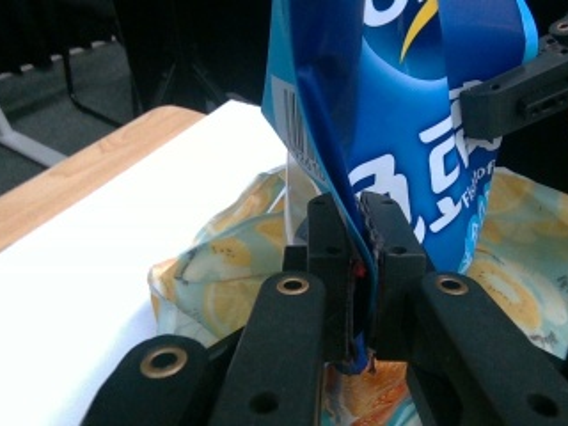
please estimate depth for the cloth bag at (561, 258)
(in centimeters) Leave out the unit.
23
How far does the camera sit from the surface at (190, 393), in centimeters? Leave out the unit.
5
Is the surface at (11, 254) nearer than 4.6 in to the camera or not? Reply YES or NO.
NO
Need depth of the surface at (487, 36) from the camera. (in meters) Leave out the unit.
0.13
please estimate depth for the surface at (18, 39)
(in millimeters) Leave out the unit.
1892
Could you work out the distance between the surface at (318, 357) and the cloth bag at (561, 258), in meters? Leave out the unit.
0.24
